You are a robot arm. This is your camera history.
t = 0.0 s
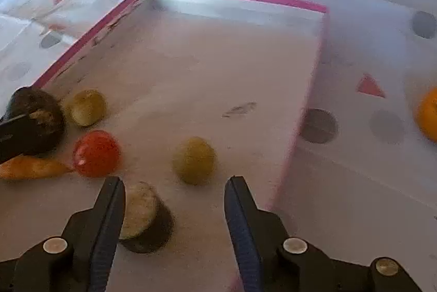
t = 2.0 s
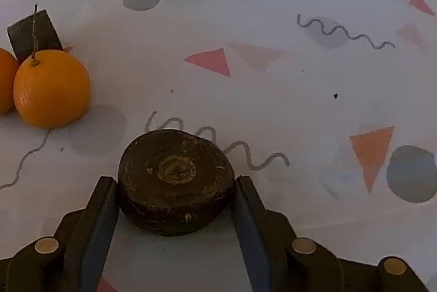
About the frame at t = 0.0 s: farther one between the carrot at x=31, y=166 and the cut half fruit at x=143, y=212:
The carrot.
